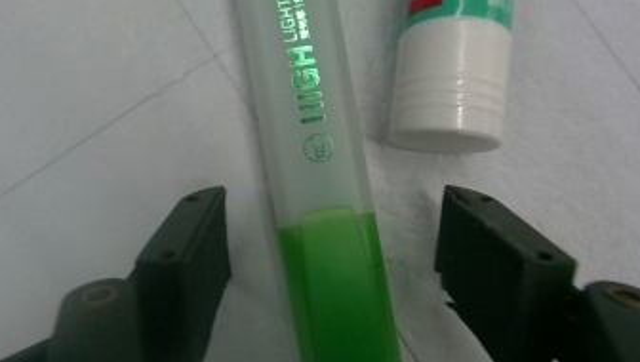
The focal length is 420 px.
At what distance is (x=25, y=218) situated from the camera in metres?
0.109

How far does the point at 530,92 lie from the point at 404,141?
0.137ft

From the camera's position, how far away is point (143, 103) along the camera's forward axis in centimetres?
11.3

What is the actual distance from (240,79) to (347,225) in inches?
2.01

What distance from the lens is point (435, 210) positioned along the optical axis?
0.114 m

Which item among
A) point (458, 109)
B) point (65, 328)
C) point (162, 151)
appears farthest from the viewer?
point (162, 151)

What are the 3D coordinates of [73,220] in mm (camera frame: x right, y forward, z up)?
(-68, 110, -11)

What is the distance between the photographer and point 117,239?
0.110 meters

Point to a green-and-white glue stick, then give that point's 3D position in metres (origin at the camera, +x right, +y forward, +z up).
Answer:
(450, 52), at (0.028, 0.093, 0.028)

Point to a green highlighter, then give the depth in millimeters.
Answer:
(322, 202), 99 millimeters

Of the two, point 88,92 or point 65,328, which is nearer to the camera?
point 65,328

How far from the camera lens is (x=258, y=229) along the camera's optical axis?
0.113 meters

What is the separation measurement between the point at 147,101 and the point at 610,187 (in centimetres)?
12.9

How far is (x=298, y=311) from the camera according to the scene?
0.319ft

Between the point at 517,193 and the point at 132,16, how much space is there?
118mm

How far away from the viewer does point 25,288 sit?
0.354 feet

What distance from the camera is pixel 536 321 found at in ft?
0.225

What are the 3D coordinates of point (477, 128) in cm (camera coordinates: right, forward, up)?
(3.4, 9.3, 1.1)
